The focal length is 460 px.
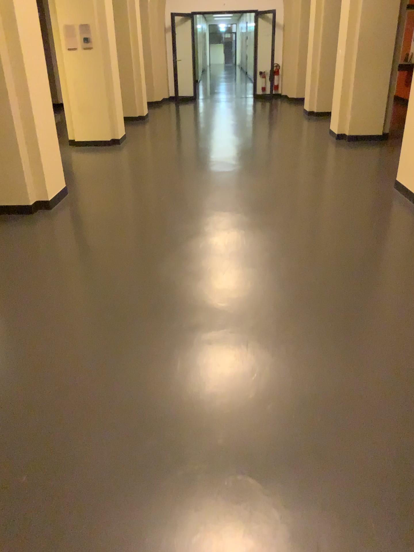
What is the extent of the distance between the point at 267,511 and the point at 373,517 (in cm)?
34

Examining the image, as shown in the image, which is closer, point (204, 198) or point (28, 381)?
point (28, 381)

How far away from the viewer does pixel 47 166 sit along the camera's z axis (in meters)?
4.41

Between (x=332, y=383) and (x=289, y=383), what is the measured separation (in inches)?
7.7

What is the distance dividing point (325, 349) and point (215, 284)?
91cm

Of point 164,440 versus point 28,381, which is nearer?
point 164,440

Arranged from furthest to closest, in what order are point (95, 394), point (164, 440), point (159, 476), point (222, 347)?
point (222, 347)
point (95, 394)
point (164, 440)
point (159, 476)

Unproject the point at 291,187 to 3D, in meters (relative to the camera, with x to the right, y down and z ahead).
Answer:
(0.91, -0.88, 4.89)

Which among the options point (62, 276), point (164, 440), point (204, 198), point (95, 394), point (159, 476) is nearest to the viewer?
point (159, 476)

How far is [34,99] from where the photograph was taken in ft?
13.6

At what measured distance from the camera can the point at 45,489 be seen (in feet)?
5.28

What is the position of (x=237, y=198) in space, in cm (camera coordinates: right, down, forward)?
(31, -72, 462)

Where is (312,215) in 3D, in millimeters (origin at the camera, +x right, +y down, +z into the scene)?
(959, -489, 4109)

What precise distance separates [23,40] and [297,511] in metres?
4.09

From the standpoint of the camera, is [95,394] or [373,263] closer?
[95,394]

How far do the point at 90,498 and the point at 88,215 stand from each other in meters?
3.07

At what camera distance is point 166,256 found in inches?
134

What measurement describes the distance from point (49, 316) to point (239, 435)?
4.59ft

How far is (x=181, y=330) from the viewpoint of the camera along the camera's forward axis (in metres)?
2.51

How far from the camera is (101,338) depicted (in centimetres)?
246

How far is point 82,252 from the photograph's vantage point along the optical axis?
3.51m

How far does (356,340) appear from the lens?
2.37m

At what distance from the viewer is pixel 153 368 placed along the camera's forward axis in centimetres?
221
